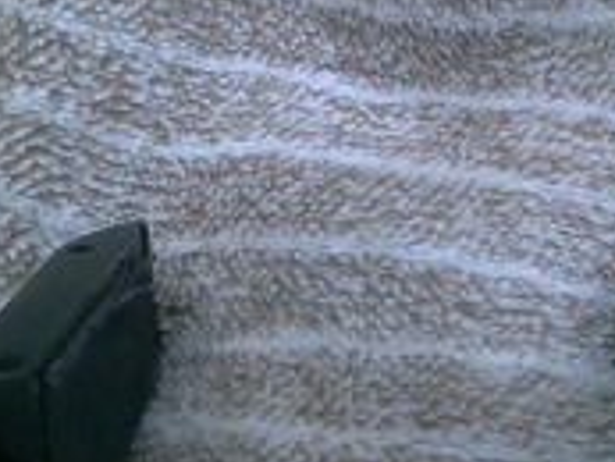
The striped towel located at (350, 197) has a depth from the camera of 10.5 centimeters.
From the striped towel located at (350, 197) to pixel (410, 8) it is 3.5 centimeters.
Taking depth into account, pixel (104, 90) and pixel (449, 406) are 6.3 centimeters apart.
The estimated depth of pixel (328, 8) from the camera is 12.1 centimeters.
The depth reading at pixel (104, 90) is 10.9 centimeters.
